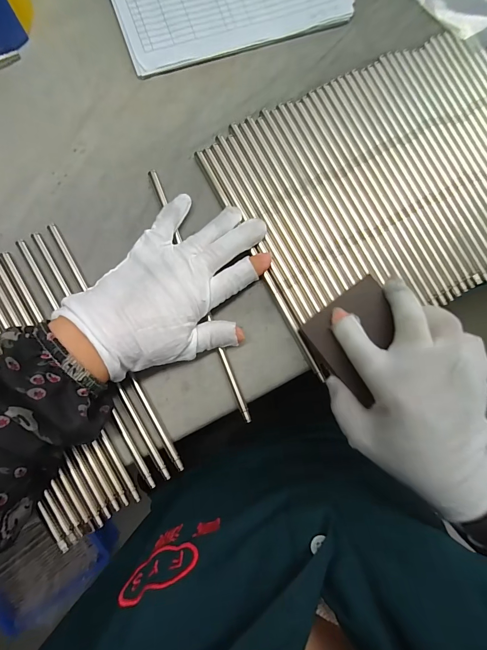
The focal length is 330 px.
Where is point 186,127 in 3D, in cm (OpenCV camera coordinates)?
(-5.1, -17.9, 29.6)

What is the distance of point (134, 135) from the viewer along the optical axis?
0.290 m

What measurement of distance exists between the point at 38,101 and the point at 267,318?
0.913 ft

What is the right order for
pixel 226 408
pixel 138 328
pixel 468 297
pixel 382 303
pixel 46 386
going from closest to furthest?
pixel 46 386 → pixel 138 328 → pixel 382 303 → pixel 226 408 → pixel 468 297

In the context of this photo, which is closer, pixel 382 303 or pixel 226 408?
pixel 382 303

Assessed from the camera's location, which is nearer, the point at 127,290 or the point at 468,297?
the point at 127,290

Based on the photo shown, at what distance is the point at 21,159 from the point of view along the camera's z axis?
0.282m

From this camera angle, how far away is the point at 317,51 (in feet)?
1.014

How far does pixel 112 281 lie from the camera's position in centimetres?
23.6

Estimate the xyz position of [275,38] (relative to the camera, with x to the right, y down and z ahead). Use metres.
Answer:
(0.030, -0.273, 0.311)

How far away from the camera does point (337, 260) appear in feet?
0.932

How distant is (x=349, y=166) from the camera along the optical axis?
296 millimetres

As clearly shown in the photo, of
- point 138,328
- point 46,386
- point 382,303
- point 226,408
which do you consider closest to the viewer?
point 46,386

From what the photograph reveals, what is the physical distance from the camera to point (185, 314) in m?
0.236

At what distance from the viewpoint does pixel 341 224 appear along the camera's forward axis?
11.37 inches

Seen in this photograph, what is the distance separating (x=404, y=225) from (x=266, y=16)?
23.7 centimetres

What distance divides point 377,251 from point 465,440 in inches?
6.38

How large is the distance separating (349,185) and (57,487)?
349 millimetres

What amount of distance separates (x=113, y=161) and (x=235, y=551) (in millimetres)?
309

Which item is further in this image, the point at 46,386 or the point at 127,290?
the point at 127,290

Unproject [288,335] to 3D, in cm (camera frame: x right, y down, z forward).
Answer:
(3.9, 0.9, 28.0)

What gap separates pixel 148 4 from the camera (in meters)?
0.301

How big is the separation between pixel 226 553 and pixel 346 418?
0.373ft
